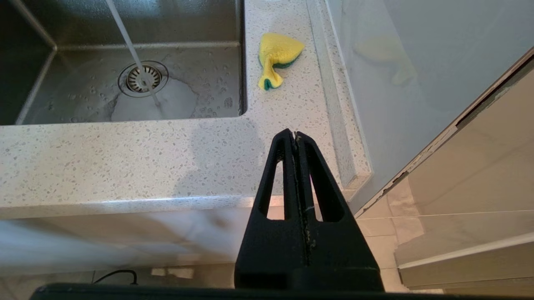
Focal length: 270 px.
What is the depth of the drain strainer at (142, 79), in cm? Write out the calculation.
True span ≈ 11.7 cm
Edges: (118, 85), (168, 73)
Span in the image = sqrt((168 - 118)^2 + (85 - 73)^2) = 51 px
Distance from the camera = focal length * true span / span in the image = 270 * 11.7 / 51 = 61.9 cm
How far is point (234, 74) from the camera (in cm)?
65.8
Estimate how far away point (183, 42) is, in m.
0.71
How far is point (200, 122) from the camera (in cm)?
33.2
